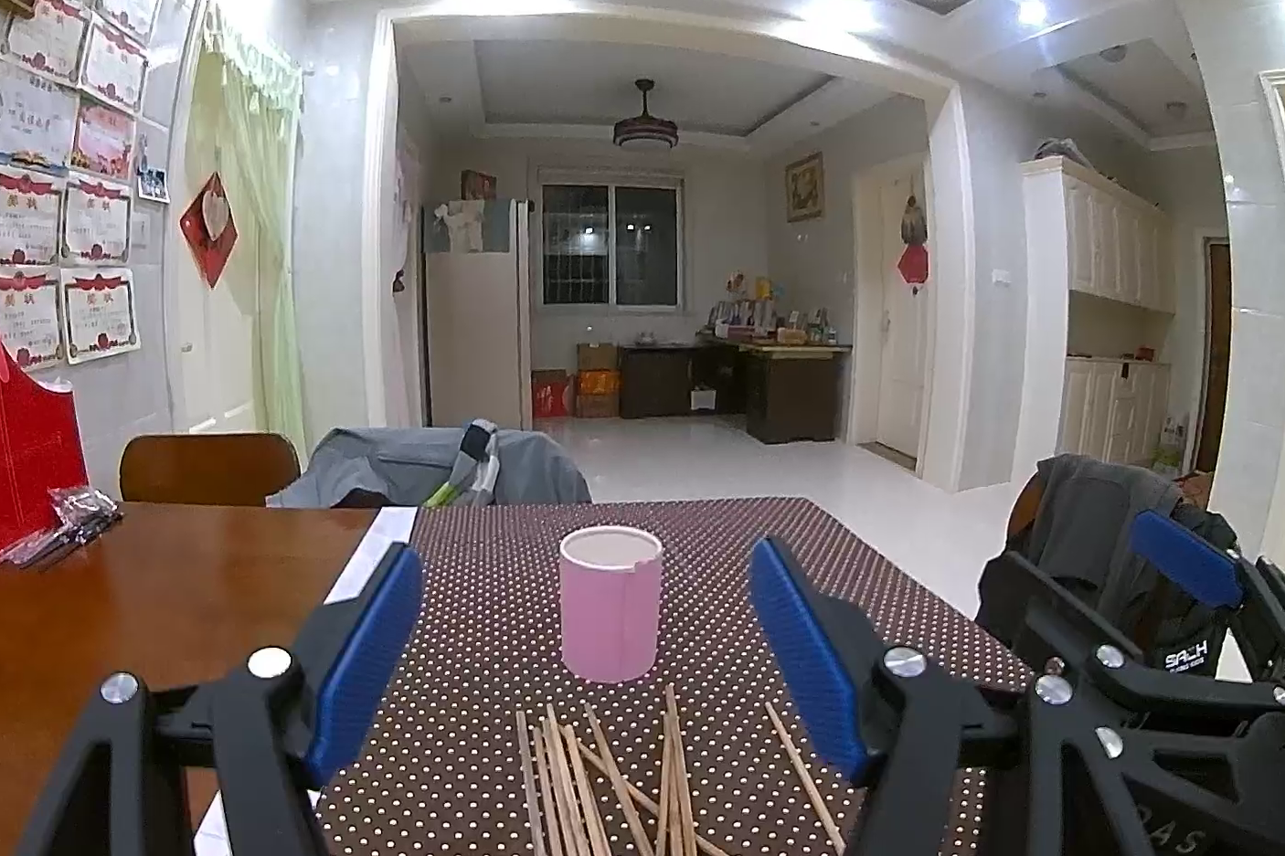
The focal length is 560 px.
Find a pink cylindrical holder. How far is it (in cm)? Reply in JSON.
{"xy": [609, 604], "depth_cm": 39.5}
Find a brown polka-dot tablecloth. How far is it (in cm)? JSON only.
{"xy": [708, 600], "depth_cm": 53.4}
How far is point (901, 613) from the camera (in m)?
0.473
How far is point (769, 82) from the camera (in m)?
3.330
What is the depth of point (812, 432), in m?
3.823
